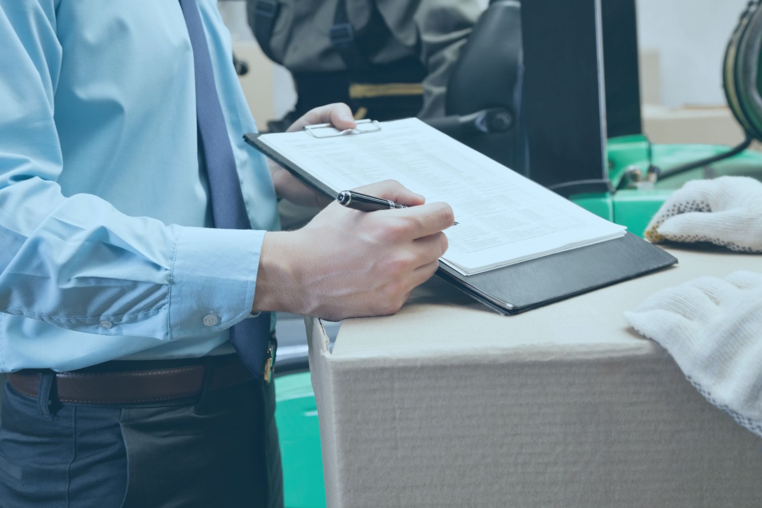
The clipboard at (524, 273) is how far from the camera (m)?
0.766 m
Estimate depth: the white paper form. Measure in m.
0.872 m
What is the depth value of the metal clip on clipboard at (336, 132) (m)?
0.947 m
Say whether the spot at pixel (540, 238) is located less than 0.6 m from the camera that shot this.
No
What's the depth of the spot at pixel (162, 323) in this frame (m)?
0.748 m
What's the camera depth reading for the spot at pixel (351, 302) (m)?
0.739 m
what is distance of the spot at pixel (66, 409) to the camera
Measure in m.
0.855 m
